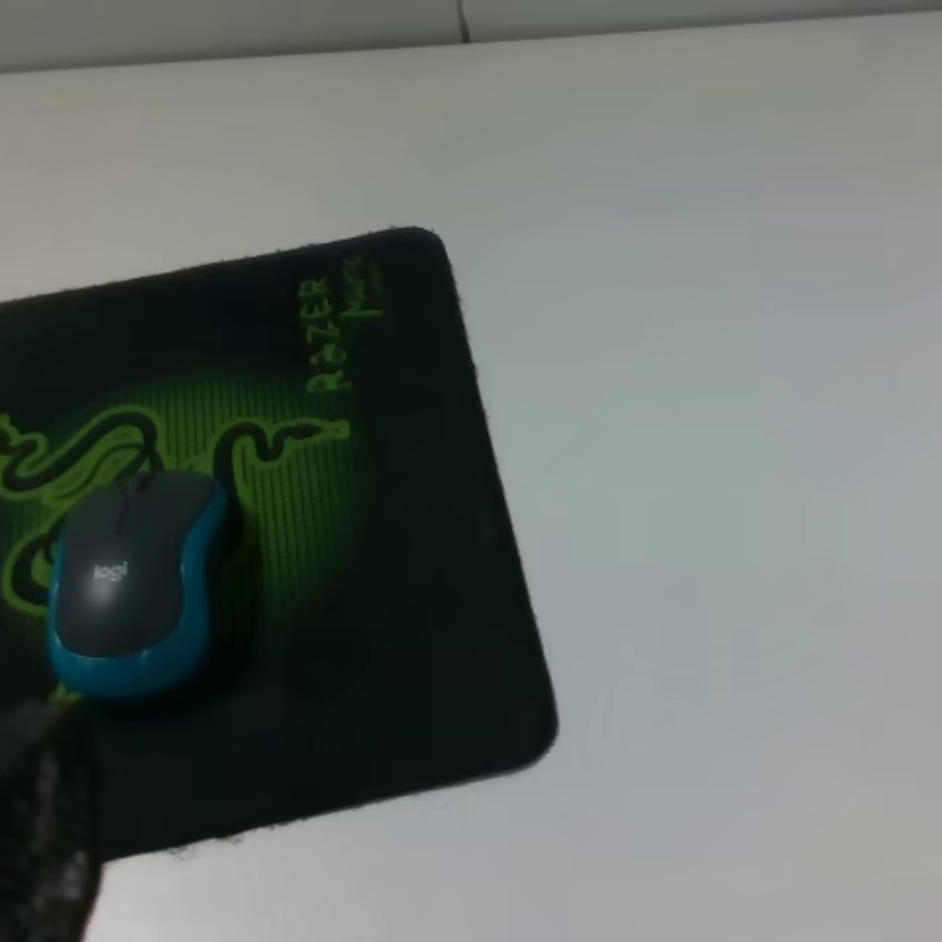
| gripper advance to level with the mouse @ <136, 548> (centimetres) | 26.4 |
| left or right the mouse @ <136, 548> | left |
